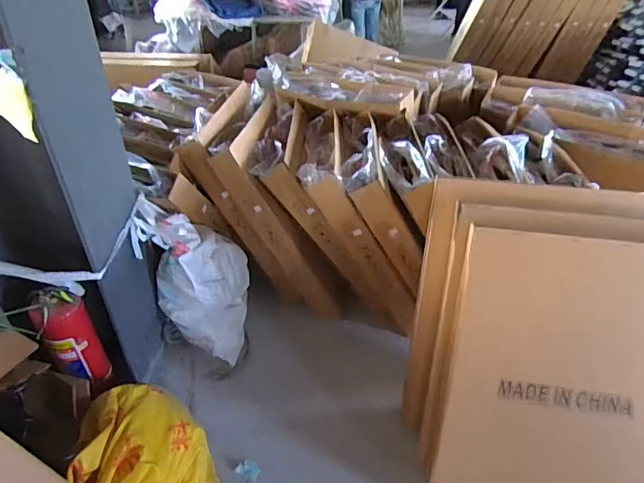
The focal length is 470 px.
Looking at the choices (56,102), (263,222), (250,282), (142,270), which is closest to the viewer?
(56,102)

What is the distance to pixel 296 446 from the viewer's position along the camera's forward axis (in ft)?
5.307

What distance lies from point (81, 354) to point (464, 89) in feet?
6.491

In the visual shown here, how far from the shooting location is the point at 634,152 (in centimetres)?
182.5

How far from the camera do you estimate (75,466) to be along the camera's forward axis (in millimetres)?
1231

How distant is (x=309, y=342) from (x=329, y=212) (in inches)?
24.88

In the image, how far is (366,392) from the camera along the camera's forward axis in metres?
1.736

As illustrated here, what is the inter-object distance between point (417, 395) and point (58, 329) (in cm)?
117.7

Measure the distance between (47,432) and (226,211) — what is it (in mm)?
1026

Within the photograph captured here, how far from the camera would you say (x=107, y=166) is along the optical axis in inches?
54.20

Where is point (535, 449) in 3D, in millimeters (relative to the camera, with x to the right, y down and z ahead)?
(609, 598, 1310)

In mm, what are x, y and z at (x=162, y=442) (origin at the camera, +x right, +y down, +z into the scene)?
(-497, 625, 1371)

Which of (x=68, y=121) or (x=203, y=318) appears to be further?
(x=203, y=318)

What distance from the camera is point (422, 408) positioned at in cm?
151.1

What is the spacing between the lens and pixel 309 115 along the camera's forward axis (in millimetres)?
2058

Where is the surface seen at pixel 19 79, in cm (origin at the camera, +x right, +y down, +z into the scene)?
(-67.3, -35.5, 104.4)

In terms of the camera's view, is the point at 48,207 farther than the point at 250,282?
No

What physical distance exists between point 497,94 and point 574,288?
4.289 feet

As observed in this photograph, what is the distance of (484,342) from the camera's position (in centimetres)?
129.5

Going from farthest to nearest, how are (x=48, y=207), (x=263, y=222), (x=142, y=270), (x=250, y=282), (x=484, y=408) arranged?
1. (x=250, y=282)
2. (x=263, y=222)
3. (x=142, y=270)
4. (x=48, y=207)
5. (x=484, y=408)

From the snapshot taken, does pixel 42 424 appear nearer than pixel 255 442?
Yes

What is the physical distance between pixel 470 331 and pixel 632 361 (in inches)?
16.36

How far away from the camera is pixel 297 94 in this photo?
2157mm
